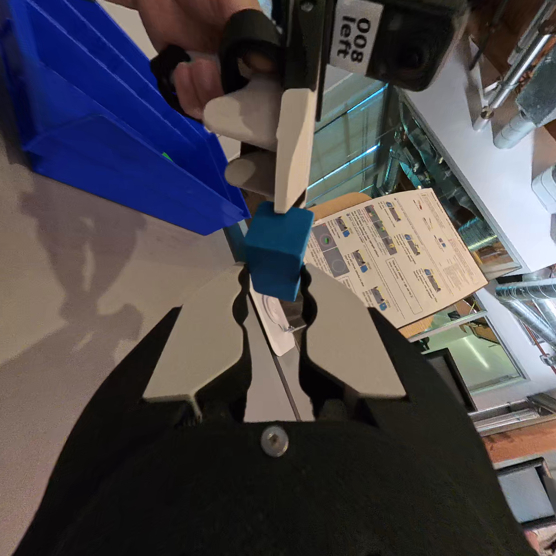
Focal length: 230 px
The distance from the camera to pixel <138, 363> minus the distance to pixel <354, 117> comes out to -160.6 inches.
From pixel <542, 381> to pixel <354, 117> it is 189.7 inches.
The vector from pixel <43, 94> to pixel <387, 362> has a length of 13.4 inches.
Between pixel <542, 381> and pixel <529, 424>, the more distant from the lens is pixel <542, 381>.
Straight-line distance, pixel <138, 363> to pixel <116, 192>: 11.0 inches.
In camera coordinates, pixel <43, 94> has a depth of 8.3 inches.
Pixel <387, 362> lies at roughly 2.8 inches from the camera.
